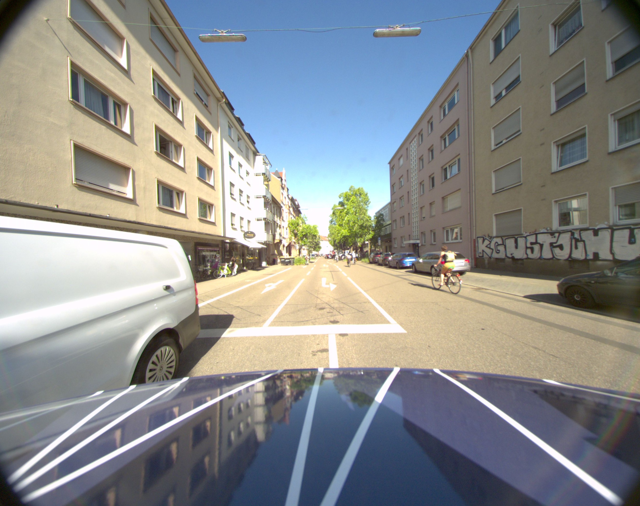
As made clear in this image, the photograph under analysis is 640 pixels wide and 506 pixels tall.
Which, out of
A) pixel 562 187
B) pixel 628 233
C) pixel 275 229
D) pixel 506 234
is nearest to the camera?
pixel 628 233

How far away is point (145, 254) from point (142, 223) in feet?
32.8

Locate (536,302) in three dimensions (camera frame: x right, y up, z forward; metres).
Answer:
(6.70, -1.45, 7.01)

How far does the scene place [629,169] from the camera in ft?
26.0

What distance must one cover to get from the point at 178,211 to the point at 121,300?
13338 mm

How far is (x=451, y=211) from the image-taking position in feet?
62.3

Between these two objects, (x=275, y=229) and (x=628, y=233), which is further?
(x=275, y=229)

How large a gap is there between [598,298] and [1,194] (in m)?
15.0

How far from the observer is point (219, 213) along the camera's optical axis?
1808 cm

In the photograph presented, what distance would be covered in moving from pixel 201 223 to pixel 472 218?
62.8ft

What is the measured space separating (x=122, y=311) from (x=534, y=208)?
16182 mm

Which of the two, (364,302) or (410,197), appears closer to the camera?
(364,302)

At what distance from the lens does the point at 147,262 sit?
8.57 ft

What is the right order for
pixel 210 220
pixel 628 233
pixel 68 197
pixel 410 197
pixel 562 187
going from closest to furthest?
pixel 68 197
pixel 628 233
pixel 562 187
pixel 210 220
pixel 410 197

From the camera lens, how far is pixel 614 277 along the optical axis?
5019 millimetres

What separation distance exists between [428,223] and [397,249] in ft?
35.5

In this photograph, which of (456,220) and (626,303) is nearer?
(626,303)

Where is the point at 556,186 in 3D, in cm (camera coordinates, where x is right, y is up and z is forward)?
(1092, 318, 1044)

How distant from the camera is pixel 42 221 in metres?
6.41

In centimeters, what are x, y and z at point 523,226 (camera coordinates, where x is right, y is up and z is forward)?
(1098, 155, 1219)

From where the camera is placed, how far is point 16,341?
4.60 feet

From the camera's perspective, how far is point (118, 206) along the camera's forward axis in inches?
359

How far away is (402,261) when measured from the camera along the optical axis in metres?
19.1
